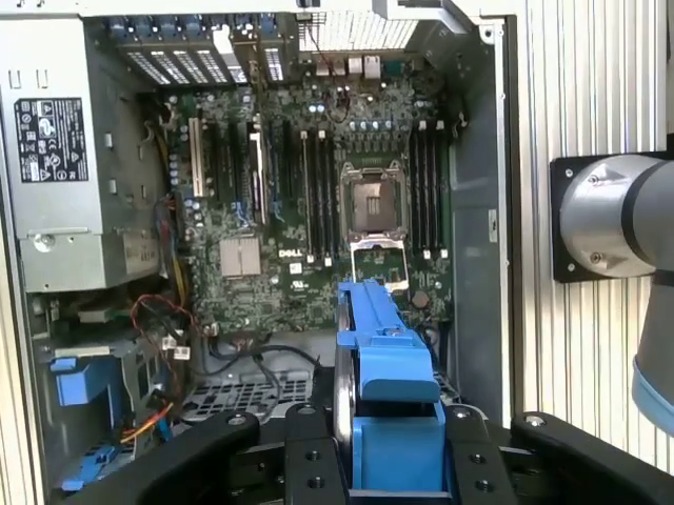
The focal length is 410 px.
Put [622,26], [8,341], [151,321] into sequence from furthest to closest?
[622,26] > [151,321] > [8,341]

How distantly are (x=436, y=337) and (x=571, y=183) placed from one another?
0.843ft

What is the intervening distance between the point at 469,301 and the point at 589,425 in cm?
28.1

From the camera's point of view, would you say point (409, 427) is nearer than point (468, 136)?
Yes

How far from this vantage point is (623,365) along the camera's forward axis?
21.48 inches

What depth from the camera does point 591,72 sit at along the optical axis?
0.515 metres

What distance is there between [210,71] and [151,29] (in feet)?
0.291

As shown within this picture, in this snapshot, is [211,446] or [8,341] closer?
[211,446]

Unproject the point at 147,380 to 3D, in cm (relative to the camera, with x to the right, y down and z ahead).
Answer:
(-18.4, 12.1, 39.4)

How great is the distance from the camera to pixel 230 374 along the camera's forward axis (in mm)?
498

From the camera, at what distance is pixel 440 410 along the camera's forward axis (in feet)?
0.328

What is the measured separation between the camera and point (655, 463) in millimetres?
562

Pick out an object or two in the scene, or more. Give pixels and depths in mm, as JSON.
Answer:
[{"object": "motherboard", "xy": [315, 200], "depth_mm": 476}]

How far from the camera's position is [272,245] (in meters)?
0.479

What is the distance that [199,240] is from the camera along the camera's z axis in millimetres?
472

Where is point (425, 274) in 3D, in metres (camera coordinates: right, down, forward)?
(0.104, 0.023, 0.495)

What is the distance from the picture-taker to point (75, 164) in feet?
1.046

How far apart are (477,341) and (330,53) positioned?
0.337 meters
